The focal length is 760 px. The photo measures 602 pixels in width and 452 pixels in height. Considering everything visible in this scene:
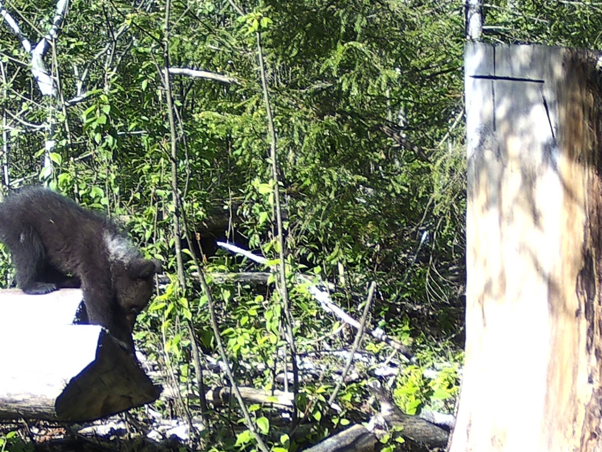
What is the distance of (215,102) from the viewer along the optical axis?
325 inches

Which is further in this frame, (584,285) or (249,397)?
(249,397)

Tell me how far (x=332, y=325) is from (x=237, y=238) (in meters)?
2.45

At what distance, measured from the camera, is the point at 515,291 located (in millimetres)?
3483

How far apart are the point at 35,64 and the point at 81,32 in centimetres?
182

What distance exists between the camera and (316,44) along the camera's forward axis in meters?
7.52

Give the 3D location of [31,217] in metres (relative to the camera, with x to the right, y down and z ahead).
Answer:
(-2.29, -0.07, 6.34)

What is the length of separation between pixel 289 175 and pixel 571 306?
4413 millimetres

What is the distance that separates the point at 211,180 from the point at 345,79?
1998mm

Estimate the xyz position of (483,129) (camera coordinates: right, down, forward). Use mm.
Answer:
(839, -444, 3549)

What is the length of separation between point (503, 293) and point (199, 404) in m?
3.04

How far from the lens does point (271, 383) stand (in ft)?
19.2

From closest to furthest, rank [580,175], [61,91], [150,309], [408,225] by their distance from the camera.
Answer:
[580,175] → [150,309] → [61,91] → [408,225]

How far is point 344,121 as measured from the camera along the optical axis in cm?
751

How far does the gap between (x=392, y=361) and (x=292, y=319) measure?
2271mm

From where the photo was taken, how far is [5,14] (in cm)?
837

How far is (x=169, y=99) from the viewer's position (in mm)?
4735

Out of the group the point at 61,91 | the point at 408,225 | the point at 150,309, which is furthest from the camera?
the point at 408,225

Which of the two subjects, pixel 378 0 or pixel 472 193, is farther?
pixel 378 0

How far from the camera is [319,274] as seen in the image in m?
7.65

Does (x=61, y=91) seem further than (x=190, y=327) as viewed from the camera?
Yes

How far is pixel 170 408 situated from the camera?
6.07 meters

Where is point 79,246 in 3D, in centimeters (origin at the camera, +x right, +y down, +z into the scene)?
(-187, 17, 632)
